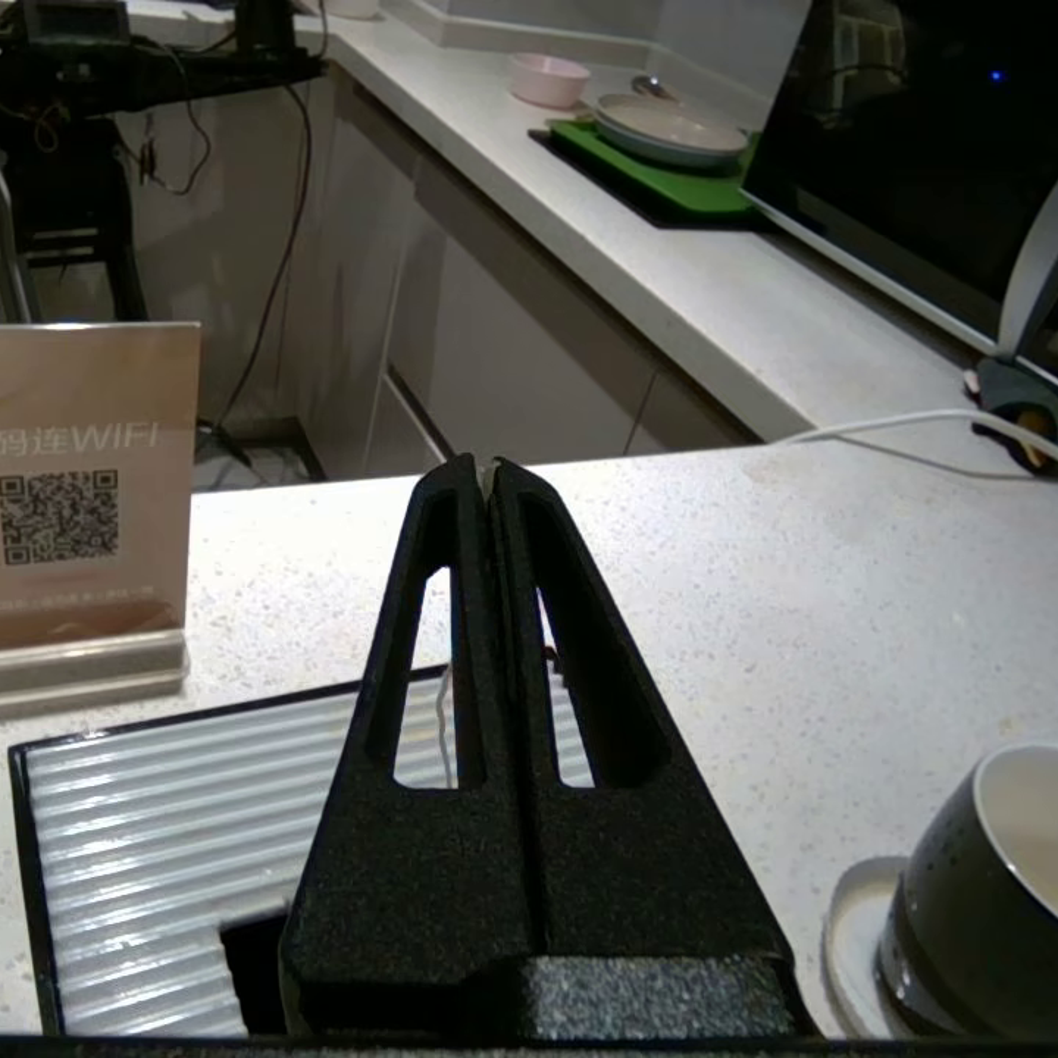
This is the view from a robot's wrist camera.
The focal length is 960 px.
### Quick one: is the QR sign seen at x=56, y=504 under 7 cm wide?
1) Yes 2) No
1) Yes

